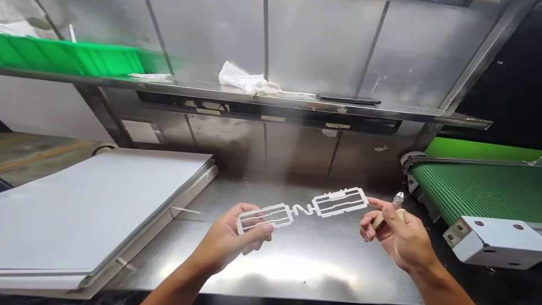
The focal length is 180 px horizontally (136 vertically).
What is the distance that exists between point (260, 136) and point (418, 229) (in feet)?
1.908

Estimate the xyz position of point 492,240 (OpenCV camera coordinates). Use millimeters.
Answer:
(348, 182, 198)

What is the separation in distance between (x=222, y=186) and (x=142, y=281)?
39.6cm

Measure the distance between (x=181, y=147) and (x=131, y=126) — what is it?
165mm

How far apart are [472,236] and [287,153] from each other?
58.1cm

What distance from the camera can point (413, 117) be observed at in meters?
0.401

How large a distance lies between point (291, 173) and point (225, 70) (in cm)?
47.7

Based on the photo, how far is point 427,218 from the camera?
1.561 feet

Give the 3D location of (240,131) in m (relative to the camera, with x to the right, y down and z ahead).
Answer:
(-0.099, -0.094, 0.693)

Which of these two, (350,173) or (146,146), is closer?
(350,173)

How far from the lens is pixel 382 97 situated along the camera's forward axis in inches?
20.13

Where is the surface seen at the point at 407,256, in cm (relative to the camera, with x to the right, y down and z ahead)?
(19.2, 19.6, 20.0)

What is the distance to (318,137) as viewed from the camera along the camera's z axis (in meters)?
0.631

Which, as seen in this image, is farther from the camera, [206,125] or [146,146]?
[146,146]

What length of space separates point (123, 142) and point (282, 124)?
620 mm

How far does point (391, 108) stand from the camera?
0.516 meters

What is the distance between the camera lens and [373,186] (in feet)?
2.162

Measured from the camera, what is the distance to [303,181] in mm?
751

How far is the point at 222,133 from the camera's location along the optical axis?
70.7cm

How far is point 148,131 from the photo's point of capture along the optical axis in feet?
2.490
